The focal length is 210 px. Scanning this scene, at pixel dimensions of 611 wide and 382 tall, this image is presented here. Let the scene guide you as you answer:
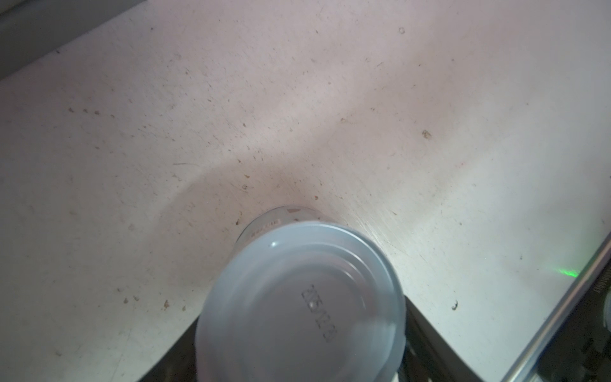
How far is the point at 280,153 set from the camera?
13.4 cm

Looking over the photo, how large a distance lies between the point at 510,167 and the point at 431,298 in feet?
0.384

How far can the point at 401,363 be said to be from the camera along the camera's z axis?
0.063 meters

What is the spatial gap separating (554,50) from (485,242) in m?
0.165

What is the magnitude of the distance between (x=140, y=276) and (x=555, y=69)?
0.340m

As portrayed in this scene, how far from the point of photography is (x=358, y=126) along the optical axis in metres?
0.144

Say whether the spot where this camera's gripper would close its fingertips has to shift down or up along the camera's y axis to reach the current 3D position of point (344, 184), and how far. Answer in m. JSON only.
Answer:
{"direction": "up", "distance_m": 0.053}

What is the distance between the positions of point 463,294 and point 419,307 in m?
0.039

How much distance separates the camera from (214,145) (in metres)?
0.126

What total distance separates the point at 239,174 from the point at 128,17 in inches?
3.88

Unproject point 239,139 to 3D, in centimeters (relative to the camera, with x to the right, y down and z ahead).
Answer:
(-4.1, -2.7, 12.9)

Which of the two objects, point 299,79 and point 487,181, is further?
point 487,181

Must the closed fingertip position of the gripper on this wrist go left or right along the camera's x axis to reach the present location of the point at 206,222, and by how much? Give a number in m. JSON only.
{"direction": "left", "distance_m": 0.059}

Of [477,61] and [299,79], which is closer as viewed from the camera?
[299,79]

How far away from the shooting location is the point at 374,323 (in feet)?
0.217

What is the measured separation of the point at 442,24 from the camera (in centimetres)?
15.8

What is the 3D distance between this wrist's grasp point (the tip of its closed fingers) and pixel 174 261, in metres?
0.081

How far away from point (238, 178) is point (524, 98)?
0.763 ft

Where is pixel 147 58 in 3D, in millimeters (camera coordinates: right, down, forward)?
(-89, -67, 118)

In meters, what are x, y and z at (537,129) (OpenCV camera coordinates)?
(0.191, -0.045, 0.177)

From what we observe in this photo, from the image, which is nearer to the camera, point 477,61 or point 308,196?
point 308,196

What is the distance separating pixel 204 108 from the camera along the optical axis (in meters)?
0.125

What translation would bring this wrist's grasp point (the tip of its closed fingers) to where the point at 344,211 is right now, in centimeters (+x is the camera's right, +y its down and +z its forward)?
(2.5, -3.6, 4.9)

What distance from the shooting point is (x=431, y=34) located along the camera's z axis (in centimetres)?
15.6

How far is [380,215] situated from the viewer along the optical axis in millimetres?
148
